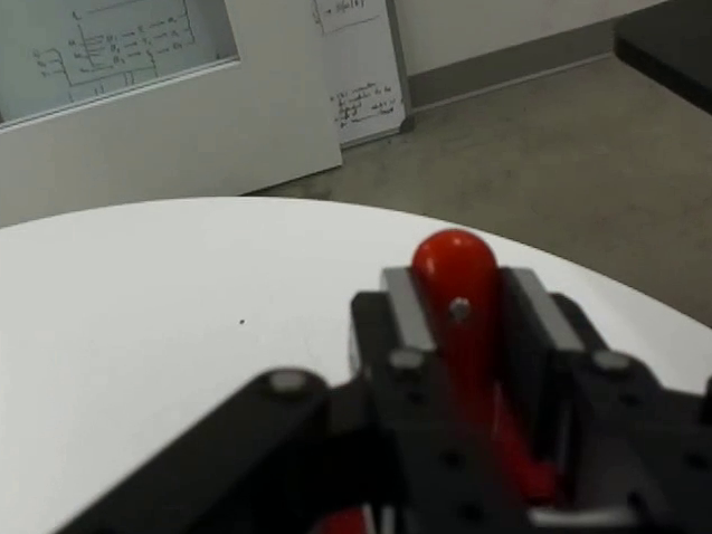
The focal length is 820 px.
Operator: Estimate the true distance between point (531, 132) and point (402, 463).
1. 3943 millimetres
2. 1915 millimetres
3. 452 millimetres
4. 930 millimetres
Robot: 2. 1915 millimetres
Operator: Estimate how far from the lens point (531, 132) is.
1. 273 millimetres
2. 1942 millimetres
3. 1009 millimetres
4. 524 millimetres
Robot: 2. 1942 millimetres
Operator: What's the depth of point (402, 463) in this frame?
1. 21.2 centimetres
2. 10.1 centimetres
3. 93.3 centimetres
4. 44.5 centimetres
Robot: 2. 10.1 centimetres
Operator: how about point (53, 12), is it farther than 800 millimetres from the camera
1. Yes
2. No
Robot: 1. Yes
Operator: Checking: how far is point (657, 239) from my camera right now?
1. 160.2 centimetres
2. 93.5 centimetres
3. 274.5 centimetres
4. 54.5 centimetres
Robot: 1. 160.2 centimetres
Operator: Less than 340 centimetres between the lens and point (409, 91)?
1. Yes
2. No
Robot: 1. Yes
